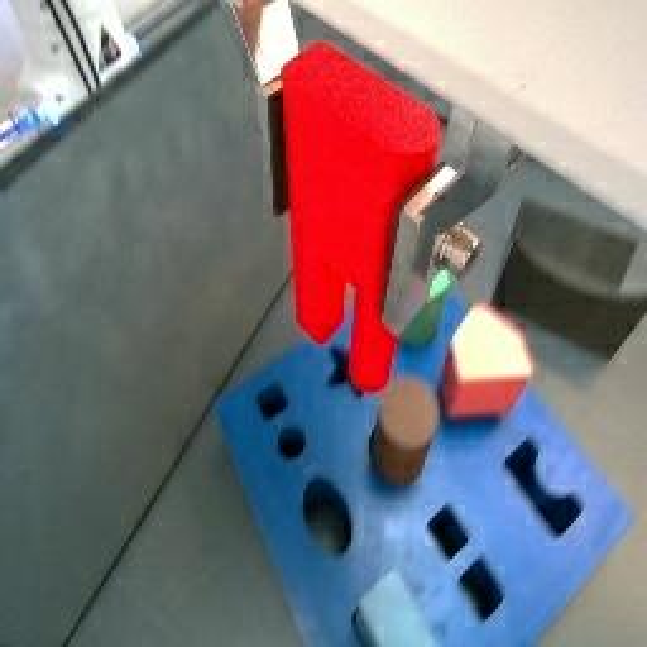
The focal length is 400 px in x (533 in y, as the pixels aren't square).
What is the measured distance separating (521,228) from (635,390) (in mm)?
169

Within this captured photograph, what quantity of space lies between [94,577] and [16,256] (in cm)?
19.4

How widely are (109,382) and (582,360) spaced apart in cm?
44.5

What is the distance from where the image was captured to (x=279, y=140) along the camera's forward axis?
0.139 meters

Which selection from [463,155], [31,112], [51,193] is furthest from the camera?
[31,112]

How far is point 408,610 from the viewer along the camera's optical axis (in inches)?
8.32

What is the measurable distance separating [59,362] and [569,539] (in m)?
0.386

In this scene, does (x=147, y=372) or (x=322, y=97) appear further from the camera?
(x=147, y=372)

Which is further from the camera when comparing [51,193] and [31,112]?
[31,112]

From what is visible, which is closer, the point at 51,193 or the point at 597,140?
the point at 597,140

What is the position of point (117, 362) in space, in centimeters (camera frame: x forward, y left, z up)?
(32.9, 16.6, -2.3)

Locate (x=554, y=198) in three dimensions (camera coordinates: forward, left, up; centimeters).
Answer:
(50.7, -30.9, 12.4)

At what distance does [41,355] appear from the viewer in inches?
11.65

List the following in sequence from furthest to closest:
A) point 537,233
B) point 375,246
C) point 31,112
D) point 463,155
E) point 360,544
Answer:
point 31,112 > point 537,233 > point 360,544 > point 375,246 > point 463,155

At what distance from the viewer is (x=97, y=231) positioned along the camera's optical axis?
12.88 inches

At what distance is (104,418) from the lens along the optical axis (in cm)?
32.0

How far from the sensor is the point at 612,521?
27.6 centimetres

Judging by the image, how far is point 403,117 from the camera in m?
0.110

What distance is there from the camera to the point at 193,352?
372mm

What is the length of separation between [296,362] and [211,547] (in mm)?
135

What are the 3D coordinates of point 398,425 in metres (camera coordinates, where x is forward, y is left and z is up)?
(0.261, -0.054, -0.049)

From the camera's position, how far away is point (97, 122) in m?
0.335

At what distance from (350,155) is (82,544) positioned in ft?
1.031
